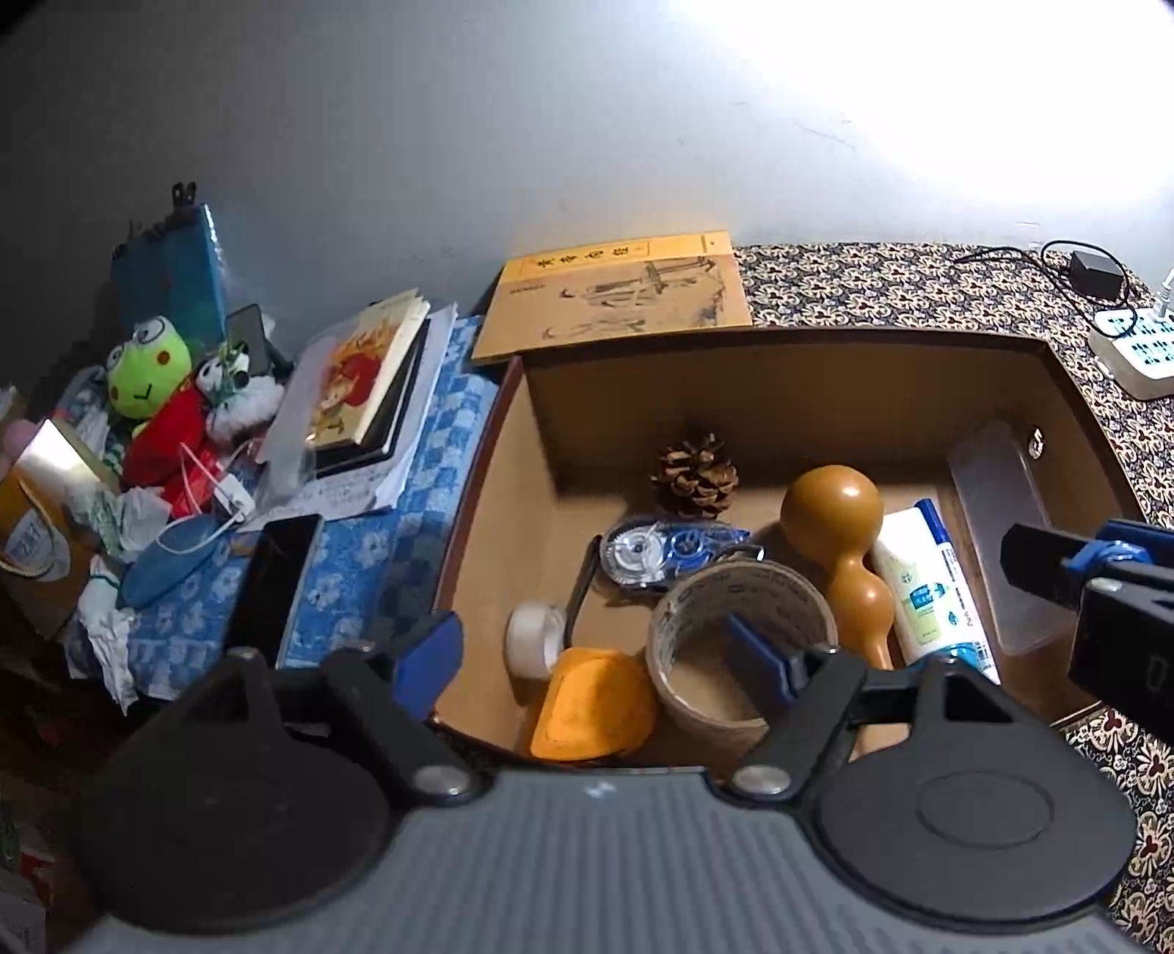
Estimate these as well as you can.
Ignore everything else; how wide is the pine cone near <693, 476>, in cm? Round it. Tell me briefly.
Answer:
Width-wise, the pine cone near <693, 476> comes in at 5 centimeters.
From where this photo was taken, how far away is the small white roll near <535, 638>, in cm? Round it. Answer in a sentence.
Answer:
The depth of the small white roll near <535, 638> is 26 centimeters.
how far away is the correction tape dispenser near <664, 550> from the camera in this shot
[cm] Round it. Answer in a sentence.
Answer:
From the viewpoint of this photo, the correction tape dispenser near <664, 550> is 31 centimeters away.
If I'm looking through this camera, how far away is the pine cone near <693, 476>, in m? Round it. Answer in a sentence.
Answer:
The estimated depth of the pine cone near <693, 476> from the camera is 0.31 meters.
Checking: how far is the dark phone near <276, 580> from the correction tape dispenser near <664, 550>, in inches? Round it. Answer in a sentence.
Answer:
Taking depth into account, the dark phone near <276, 580> and the correction tape dispenser near <664, 550> are 12 inches apart.
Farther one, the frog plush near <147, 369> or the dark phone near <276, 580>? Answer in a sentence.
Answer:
Of the frog plush near <147, 369> and the dark phone near <276, 580>, the one with the larger depth is the frog plush.
